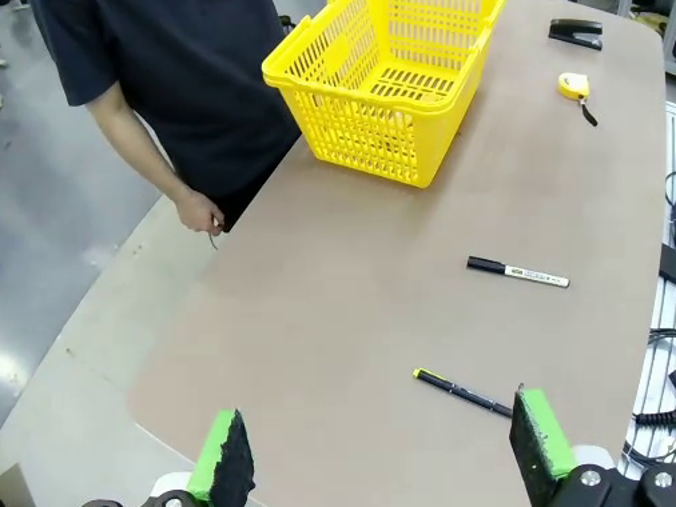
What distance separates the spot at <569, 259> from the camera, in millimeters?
601 mm
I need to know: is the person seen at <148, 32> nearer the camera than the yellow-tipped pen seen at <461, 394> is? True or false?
False
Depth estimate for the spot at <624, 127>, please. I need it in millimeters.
718 mm
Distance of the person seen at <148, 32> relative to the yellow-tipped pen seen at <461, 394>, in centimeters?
66.7 cm
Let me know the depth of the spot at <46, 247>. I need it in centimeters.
197.6 cm
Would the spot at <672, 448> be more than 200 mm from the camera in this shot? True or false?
True
